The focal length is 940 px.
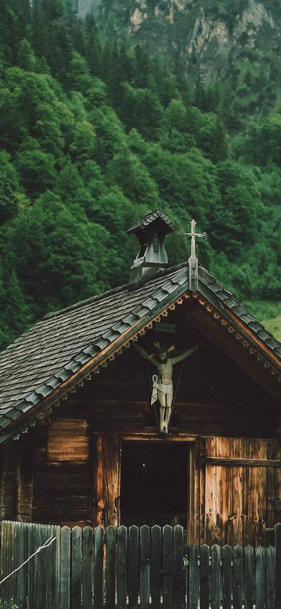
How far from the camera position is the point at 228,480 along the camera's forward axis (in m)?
14.5

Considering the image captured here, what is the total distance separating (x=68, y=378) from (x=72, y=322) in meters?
4.48

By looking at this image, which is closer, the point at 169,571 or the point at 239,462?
the point at 169,571

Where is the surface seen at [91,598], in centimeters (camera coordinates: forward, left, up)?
(1088, 58, -342)

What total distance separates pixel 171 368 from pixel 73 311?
194 inches

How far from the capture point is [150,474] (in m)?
21.0

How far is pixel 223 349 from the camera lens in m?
14.8

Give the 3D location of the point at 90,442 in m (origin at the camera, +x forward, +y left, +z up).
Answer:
(13.82, 0.74, -2.03)

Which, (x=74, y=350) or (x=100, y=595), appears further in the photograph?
(x=74, y=350)

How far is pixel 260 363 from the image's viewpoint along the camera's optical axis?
14423 mm

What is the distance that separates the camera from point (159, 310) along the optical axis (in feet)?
44.5

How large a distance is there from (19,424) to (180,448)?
832 centimetres

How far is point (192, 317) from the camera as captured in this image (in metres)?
14.6

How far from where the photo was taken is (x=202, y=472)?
14.3m

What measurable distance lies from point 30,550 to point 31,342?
7112 millimetres

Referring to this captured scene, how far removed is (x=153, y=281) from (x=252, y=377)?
90.4 inches

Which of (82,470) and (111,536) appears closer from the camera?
(111,536)

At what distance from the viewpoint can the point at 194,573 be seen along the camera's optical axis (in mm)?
11249

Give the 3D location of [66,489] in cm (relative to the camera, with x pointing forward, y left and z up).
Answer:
(1366, 108, -269)

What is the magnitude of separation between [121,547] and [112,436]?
294 cm

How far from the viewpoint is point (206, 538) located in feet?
46.4
